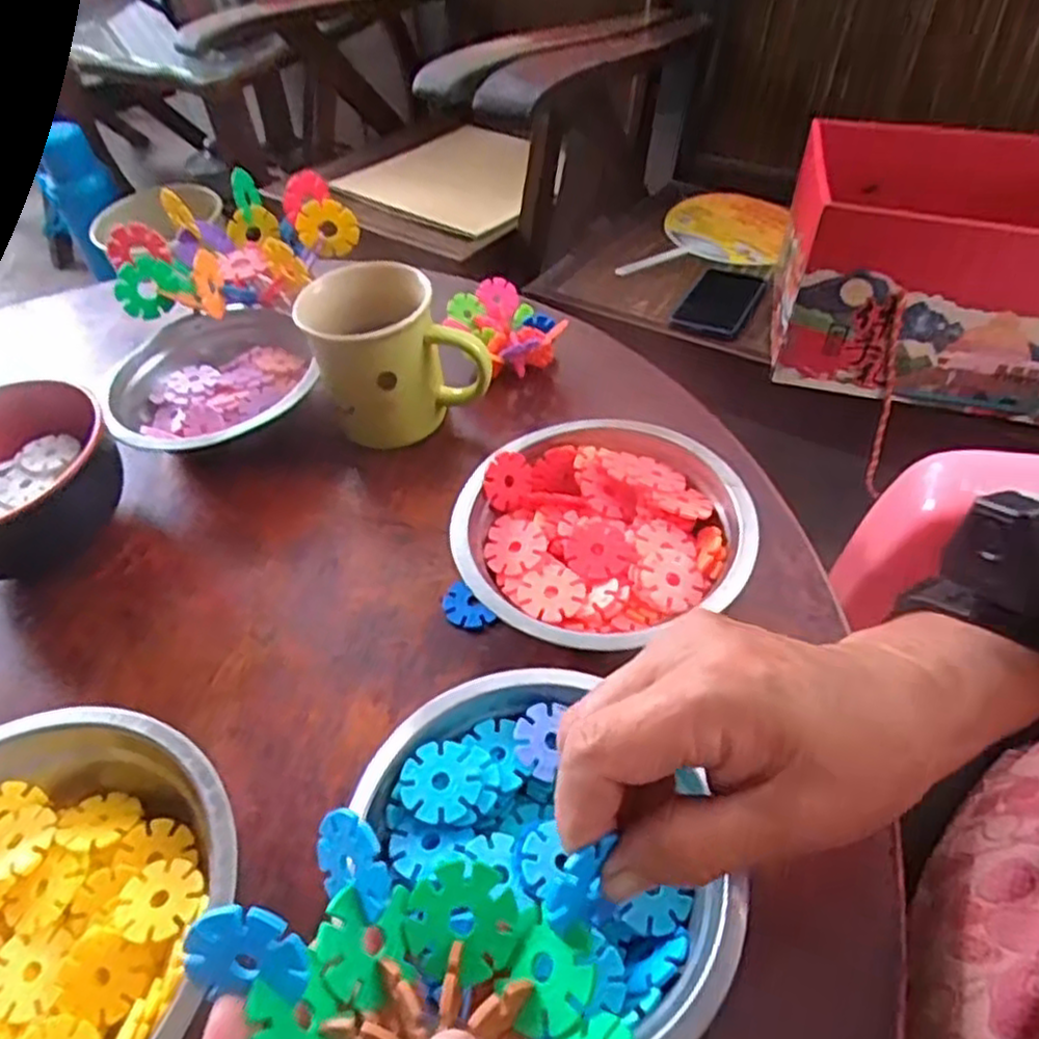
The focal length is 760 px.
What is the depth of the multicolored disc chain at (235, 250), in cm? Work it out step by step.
Edges: (109, 260), (357, 221)
Real size ≈ 18.5 cm
Size in pixels = √((357 − 109)² + (260 − 221)²) = 251 px
Depth = focal length × real size ÷ size in pixels = 760 × 18.5 ÷ 251 = 56.0 cm
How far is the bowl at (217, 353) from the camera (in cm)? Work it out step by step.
Edges: (105, 422), (303, 337)
Real size ≈ 14.5 cm
Size in pixels = √((303 − 105)² + (422 − 337)²) = 215 px
Depth = focal length × real size ÷ size in pixels = 760 × 14.5 ÷ 215 = 51.3 cm
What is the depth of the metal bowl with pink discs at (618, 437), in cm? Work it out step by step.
Edges: (448, 535), (760, 535)
Real size ≈ 16.1 cm
Size in pixels = 760 − 448 = 312 px
Depth = focal length × real size ÷ size in pixels = 760 × 16.1 ÷ 312 = 39.2 cm
